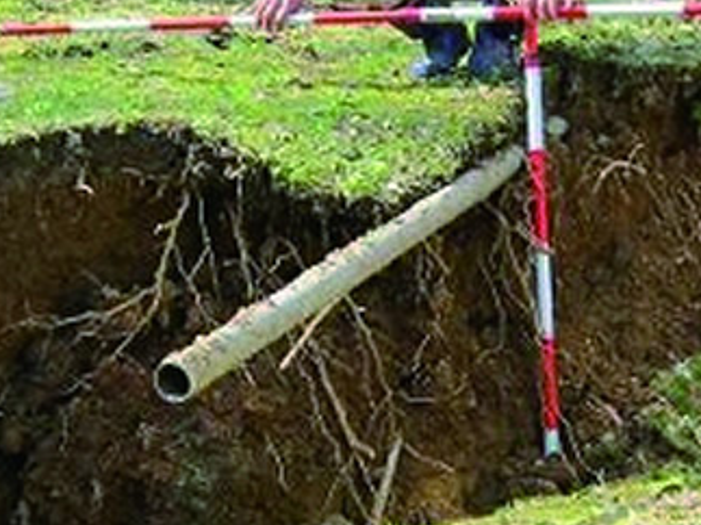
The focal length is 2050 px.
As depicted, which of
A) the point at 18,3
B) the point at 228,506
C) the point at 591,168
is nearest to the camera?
the point at 228,506

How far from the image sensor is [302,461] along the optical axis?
511 centimetres

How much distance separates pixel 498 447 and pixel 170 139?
3.88 feet

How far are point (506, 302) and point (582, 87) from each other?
83 centimetres

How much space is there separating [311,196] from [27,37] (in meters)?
2.22

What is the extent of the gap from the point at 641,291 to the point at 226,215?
1360mm

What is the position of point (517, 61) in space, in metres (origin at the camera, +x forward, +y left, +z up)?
(6.30, -0.51, 0.62)

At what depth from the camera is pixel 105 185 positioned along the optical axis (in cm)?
534

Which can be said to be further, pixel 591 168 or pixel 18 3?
pixel 18 3

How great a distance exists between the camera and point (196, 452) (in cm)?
501

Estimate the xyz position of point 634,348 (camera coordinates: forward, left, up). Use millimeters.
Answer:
(5837, -813, -245)

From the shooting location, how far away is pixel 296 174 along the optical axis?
5.28 metres

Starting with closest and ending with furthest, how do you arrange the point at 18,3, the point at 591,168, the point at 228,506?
the point at 228,506 → the point at 591,168 → the point at 18,3

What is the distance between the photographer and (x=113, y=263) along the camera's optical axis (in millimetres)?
5309

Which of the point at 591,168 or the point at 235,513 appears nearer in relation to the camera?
the point at 235,513

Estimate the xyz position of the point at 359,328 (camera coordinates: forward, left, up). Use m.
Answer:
(5.24, -0.02, -0.17)

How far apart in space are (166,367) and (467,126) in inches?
64.5

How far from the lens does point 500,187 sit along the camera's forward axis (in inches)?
222

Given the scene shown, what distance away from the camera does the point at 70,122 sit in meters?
5.40

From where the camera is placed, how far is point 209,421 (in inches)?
198

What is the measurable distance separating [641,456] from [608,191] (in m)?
0.92

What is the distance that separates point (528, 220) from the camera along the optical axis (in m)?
5.65

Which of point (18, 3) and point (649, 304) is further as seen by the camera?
point (18, 3)
